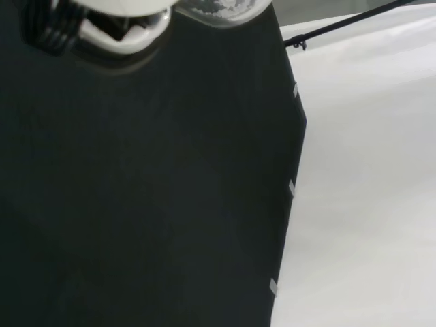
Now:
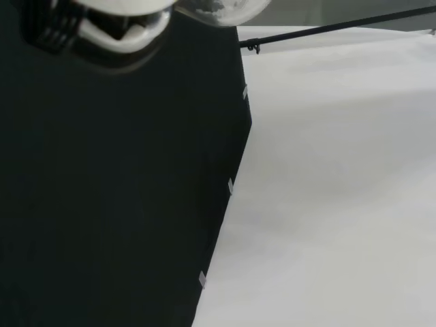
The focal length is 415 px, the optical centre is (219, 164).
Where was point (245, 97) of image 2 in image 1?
[296, 95]
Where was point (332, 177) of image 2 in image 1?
[401, 166]
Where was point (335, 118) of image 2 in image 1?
[397, 103]
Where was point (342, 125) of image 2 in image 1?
[405, 109]
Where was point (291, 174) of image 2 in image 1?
[356, 168]
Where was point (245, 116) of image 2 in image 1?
[299, 115]
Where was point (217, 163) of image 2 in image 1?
[274, 166]
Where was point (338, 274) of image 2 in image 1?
[423, 269]
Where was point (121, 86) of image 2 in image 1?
[165, 96]
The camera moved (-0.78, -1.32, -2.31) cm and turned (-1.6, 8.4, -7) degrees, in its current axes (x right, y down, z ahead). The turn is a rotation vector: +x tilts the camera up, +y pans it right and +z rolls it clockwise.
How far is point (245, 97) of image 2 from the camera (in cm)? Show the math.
Match in image 1: (296, 95)
Lens distortion: small
Corrected for the turn = (296, 95) rotated by (1.6, -8.4, 7) degrees = (243, 90)
Disparity in y = 90 - 97 = -7 px, too small to triangulate
Estimated depth ~ 111.4 cm
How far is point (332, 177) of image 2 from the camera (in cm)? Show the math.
Match in image 1: (401, 166)
Lens distortion: small
Corrected for the turn = (401, 166) rotated by (1.6, -8.4, 7) degrees = (332, 172)
Disparity in y = 172 - 177 = -5 px, too small to triangulate
Estimated depth ~ 100.2 cm
